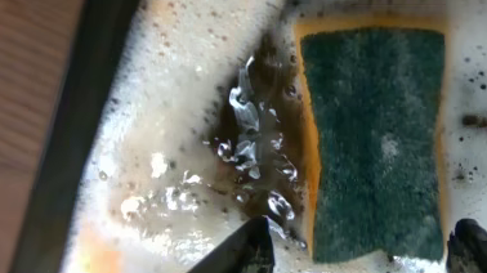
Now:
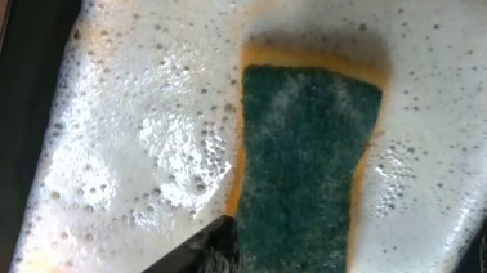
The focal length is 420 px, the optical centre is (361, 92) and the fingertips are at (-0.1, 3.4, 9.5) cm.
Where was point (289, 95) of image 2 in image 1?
[350, 59]
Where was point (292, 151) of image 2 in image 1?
[363, 118]
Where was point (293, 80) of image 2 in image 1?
[351, 42]
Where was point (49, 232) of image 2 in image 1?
[99, 210]
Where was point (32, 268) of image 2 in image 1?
[85, 242]
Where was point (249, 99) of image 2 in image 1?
[311, 70]
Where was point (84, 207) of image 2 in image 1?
[131, 186]
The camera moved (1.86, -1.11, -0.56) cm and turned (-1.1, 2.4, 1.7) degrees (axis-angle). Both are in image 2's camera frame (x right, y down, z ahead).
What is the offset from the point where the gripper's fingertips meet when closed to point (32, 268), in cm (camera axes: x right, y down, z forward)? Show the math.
Same point in image 1: (85, 242)
Lens distortion: small
With the camera's turn undone = (85, 242) rotated by (1.1, -2.4, -1.7) degrees = (66, 246)
Parallax in x = 66 - 32 = 34 px
Pixels from centre = 66 - 361 = -295 px
Depth = (focal length * move right - pixels from centre * move ahead) / parallax = (420 * 1.86 - (-295) * (-0.56)) / 34 = (781.2 - 165.2) / 34 = 616 / 34 = 18.1 cm
Right of the camera ≈ -14.4 cm
Down from the camera ≈ 7.7 cm
Offset = (right, down, depth) - fingertips = (-14.4, 7.7, 18.1) - (-0.1, 3.4, 9.5) = (-14.3, 4.3, 8.6) cm
If I closed now, would that point be between the fingertips? no
